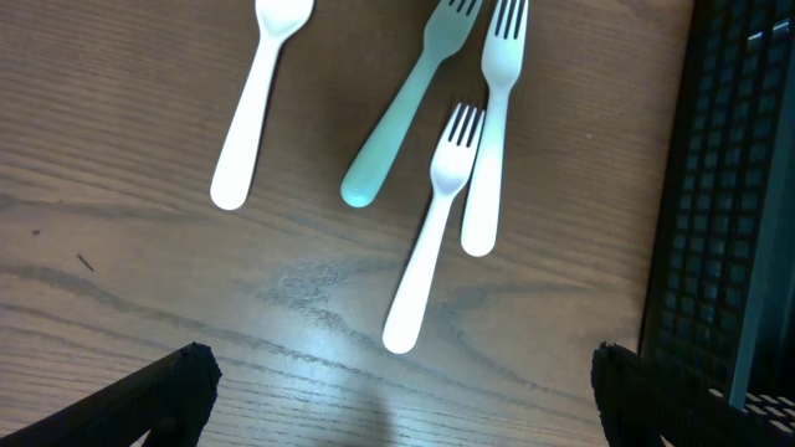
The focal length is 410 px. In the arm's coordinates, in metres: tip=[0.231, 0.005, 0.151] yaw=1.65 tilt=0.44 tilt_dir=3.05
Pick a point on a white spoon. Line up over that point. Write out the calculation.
White spoon: at (232, 185)
Where the gripper would land: (378, 270)
Error right in the image ≈ -0.091 m
Error up in the image ≈ 0.052 m
Image right, in the arm's axes = (cos(yaw), sin(yaw)) = (cos(1.65), sin(1.65)) = (-0.079, 0.997)
Image up, in the arm's axes = (-sin(yaw), cos(yaw)) = (-0.997, -0.079)
Move = error right * image right + error up * image up = -0.091 * (-0.079, 0.997) + 0.052 * (-0.997, -0.079) = (-0.045, -0.095) m
Goal = tip + move = (0.231, 0.005) + (-0.045, -0.095) = (0.186, -0.090) m
Length of the move = sqrt((-0.045)^2 + (-0.095)^2) = 0.105 m
Lined up before moving (within 0.02 m)? 0.105 >= 0.02, so no
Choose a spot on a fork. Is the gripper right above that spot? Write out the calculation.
Fork: at (454, 157)
Where the gripper would land: (378, 270)
Error right in the image ≈ 0.046 m
Error up in the image ≈ 0.072 m
Image right, in the arm's axes = (cos(yaw), sin(yaw)) = (cos(1.65), sin(1.65)) = (-0.079, 0.997)
Image up, in the arm's axes = (-sin(yaw), cos(yaw)) = (-0.997, -0.079)
Move = error right * image right + error up * image up = 0.046 * (-0.079, 0.997) + 0.072 * (-0.997, -0.079) = (-0.075, 0.040) m
Goal = tip + move = (0.231, 0.005) + (-0.075, 0.040) = (0.156, 0.045) m
Length of the move = sqrt((-0.075)^2 + 0.040^2) = 0.085 m
Lined up (within 0.02 m)? 0.085 >= 0.02, so no
